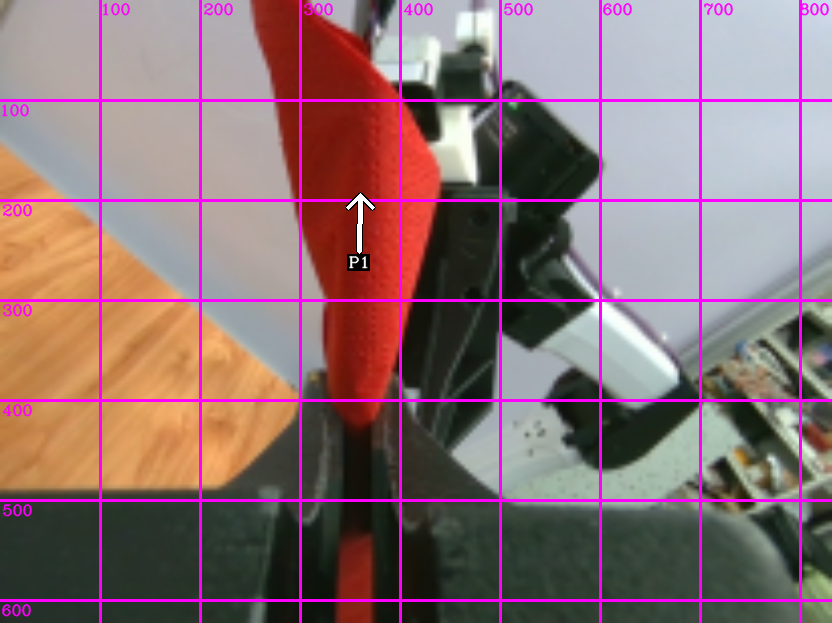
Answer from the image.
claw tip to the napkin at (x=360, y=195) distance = 59 millimeters
